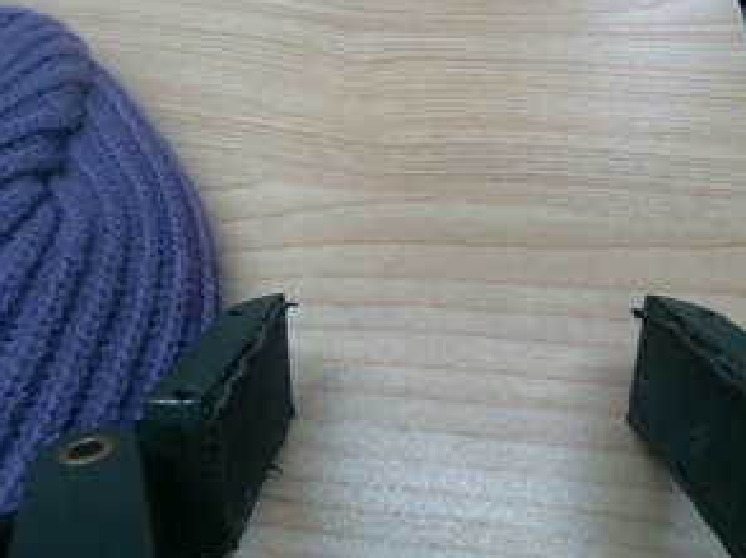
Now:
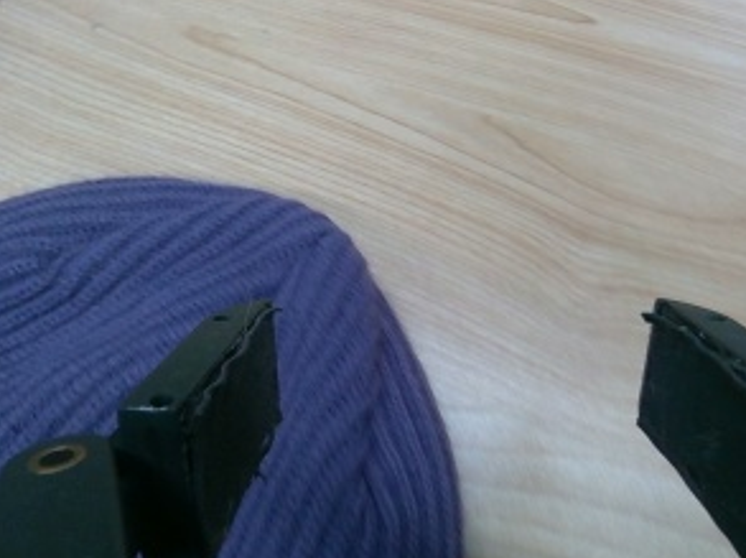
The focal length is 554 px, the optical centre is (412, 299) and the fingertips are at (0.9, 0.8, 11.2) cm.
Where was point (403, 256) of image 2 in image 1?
[156, 74]
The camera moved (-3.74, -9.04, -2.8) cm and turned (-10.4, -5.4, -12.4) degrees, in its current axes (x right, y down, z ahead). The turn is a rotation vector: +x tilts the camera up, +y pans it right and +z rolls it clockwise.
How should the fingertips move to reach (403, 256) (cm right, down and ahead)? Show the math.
Same point in image 1: (156, 74)
Lens distortion: small
With the camera's turn undone = (156, 74) rotated by (10.4, 5.4, 12.4) degrees = (262, -92)
Parallax in y = -92 − 256 = -348 px
Pixels from centre = -92 − 299 = -391 px
Depth = (focal length × move down − pixels from centre × move ahead) ÷ parallax = (554 × (-9.04) − (-391) × (-2.8)) ÷ (-348) = (-5008.16 − 1094.8) ÷ (-348) = -6102.96 ÷ (-348) = 17.5 cm
Right of the camera = (x − centre x) × depth ÷ focal length = (403 − 412) × 17.5 ÷ 554 = -0.3 cm
Down from the camera = (y − centre y) × depth ÷ focal length = (256 − 299) × 17.5 ÷ 554 = -1.4 cm
From the fingertips = (right, down, depth) − fingertips = (-0.3, -1.4, 17.5) − (0.9, 0.8, 11.2) = (-1.2, -2.2, 6.3) cm
Would the fingertips close on that exact spot? no
